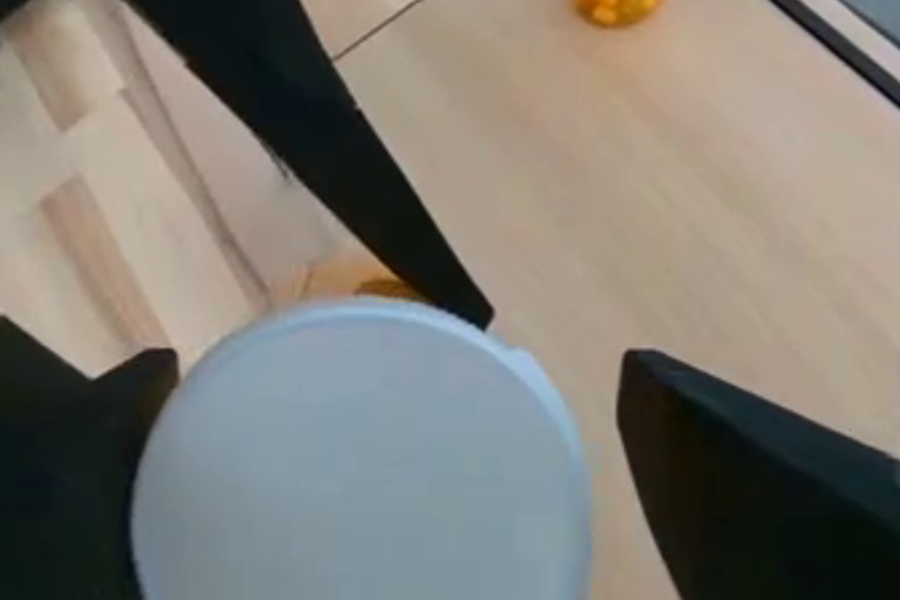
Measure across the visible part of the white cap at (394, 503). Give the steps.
Real span: about 4.4 cm
Edge pixels: (135, 503), (587, 503)
Span in the image = 587 - 135 = 452 px
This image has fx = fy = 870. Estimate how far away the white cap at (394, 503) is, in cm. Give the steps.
Distance = focal length * real span / span in the image = 870 * 4.4 / 452 = 8.5 cm
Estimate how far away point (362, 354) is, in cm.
8.4
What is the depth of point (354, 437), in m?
0.084
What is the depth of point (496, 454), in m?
0.083
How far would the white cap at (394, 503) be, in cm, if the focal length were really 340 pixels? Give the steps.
Distance = focal length * real span / span in the image = 340 * 4.4 / 452 = 3.3 cm
